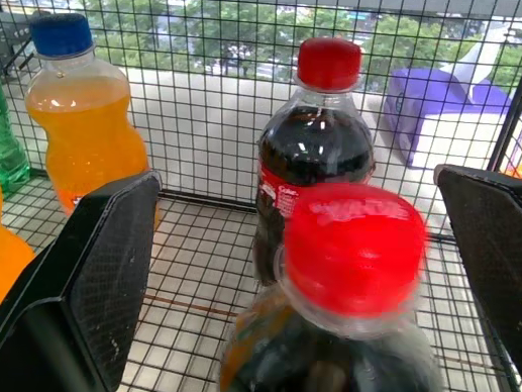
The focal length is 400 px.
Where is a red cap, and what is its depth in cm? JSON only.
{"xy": [354, 236], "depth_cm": 6.8}
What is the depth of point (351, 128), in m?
0.199
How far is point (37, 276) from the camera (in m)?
0.060
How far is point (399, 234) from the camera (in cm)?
6.7
